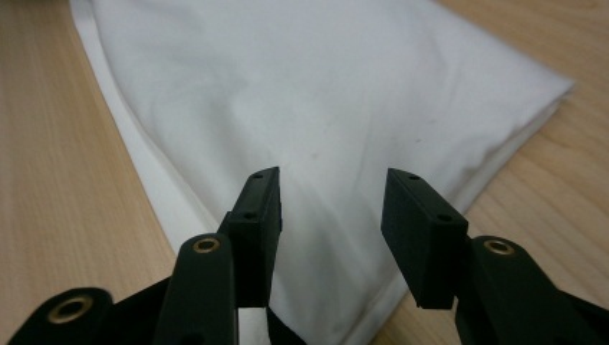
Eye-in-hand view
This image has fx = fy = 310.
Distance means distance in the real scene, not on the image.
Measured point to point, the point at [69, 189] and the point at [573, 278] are 22.9 centimetres apart.
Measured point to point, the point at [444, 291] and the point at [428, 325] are 4.9 centimetres apart.
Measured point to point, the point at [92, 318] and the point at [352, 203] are 10.0 centimetres apart.
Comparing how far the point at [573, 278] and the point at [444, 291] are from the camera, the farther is the point at [573, 278].
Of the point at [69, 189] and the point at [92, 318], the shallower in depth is the point at [92, 318].
